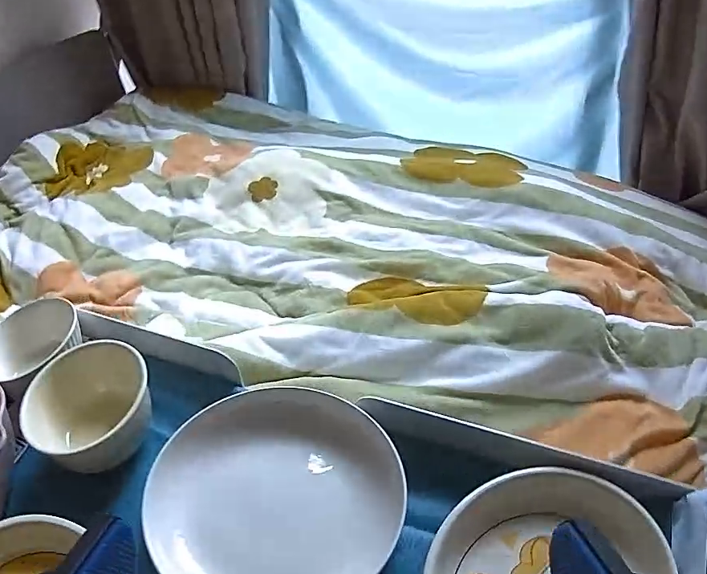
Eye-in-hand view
<question>Not the pixel distance, the real one: how far is the surface at (412, 237) from the surface at (522, 403) in cm? Roughly is fine.</question>
<answer>38 centimetres</answer>
<question>depth of the surface at (412, 237)
I need it in cm. Roughly is fine.</question>
<answer>88 centimetres</answer>
<question>how far is it the surface at (217, 181) to the surface at (501, 241)
I need it in cm. Roughly is fine.</question>
<answer>62 centimetres</answer>
<question>Tell which is farther away: the surface at (501, 241) or the surface at (247, 58).</question>
<answer>the surface at (247, 58)</answer>
<question>As seen in the photo, which lies farther from the camera: the surface at (522, 403) or the surface at (150, 186)?</question>
<answer>the surface at (150, 186)</answer>
